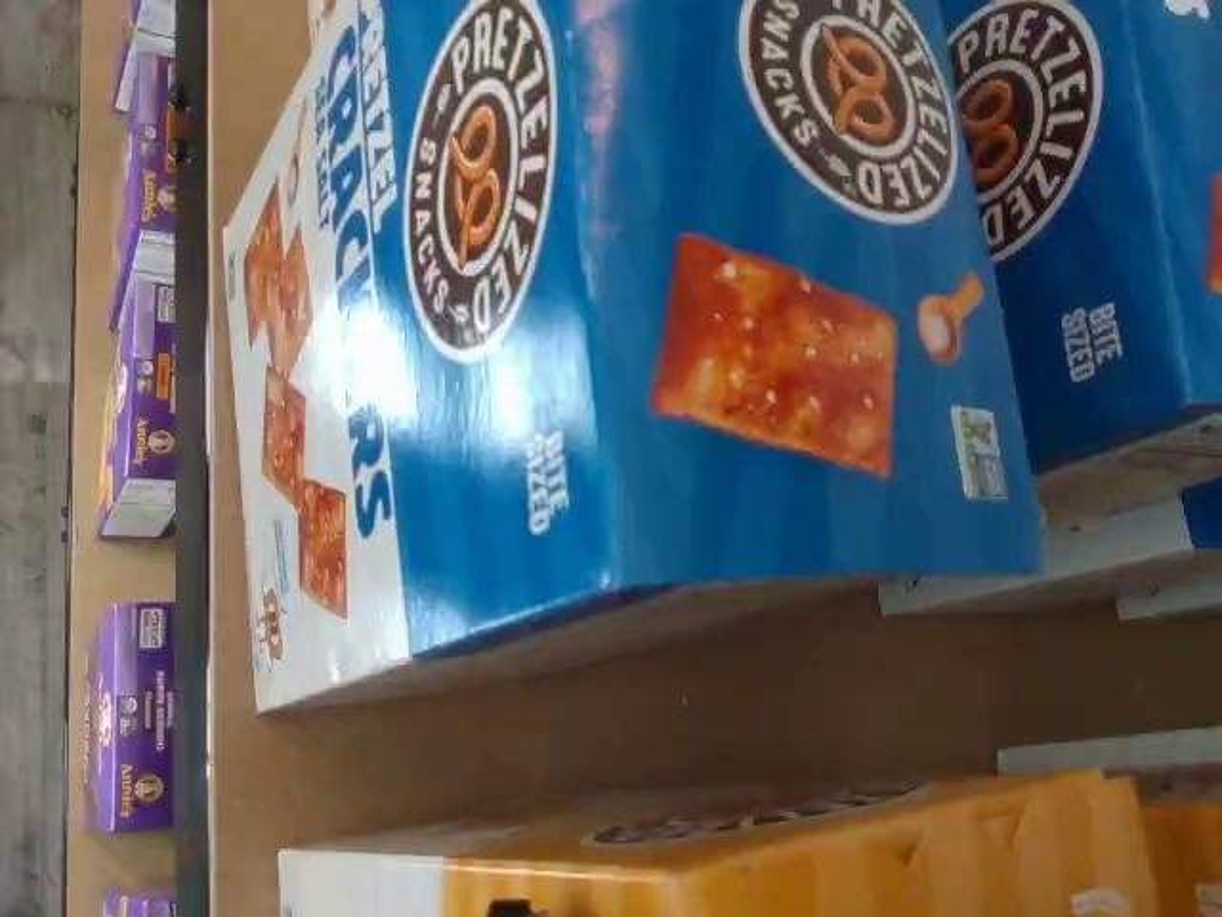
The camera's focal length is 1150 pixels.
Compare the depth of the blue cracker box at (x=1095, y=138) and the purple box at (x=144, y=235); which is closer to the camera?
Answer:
blue cracker box
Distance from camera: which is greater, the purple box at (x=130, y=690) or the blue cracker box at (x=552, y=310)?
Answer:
purple box
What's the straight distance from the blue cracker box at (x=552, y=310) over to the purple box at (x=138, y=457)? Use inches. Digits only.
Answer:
26.7
